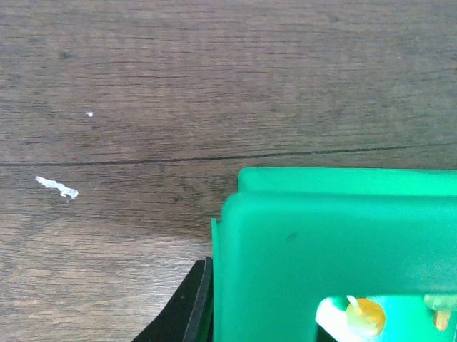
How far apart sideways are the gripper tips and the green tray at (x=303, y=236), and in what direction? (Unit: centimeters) right 1.2
